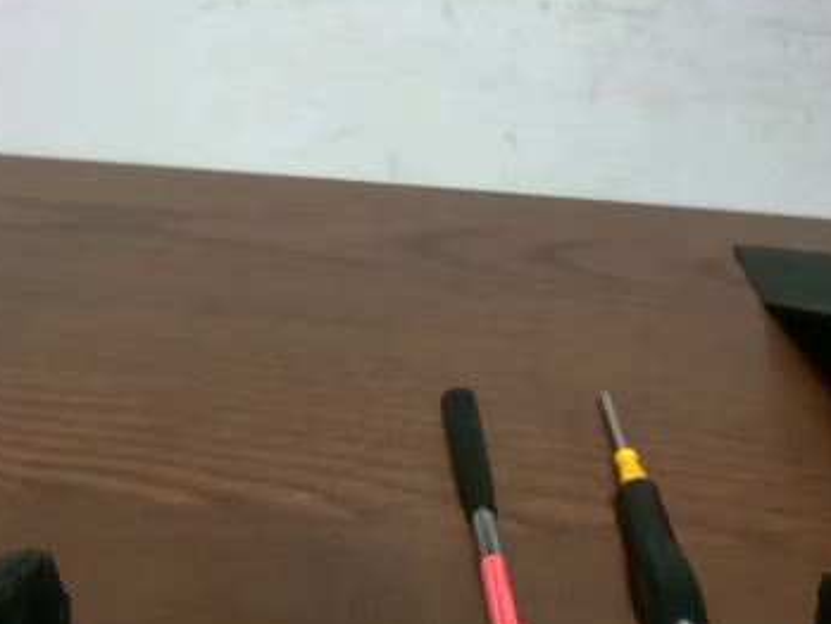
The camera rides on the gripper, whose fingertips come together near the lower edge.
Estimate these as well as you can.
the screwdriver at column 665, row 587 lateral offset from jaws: right by 0.080 metres
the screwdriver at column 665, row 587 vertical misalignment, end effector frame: down by 0.137 metres
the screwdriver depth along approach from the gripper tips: 0.139 metres
